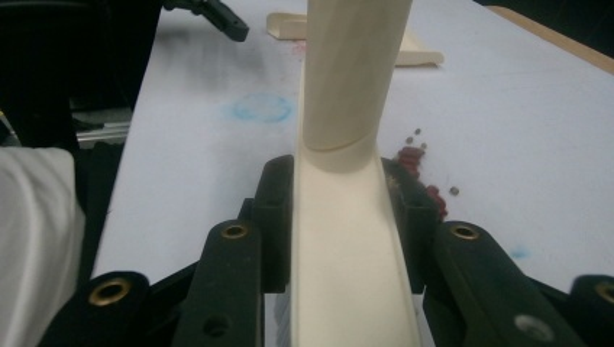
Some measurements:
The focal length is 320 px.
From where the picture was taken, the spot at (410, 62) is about 0.332 metres away.
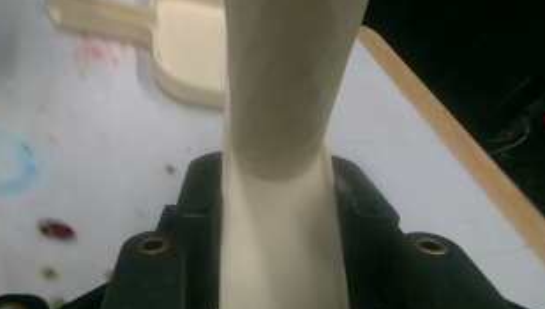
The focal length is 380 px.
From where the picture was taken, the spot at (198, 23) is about 0.378 metres away.
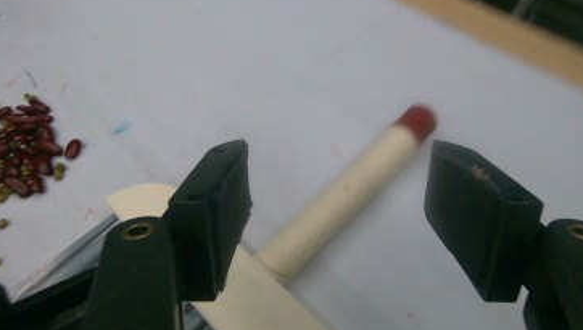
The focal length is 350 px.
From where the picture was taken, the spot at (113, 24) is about 0.296 metres away.
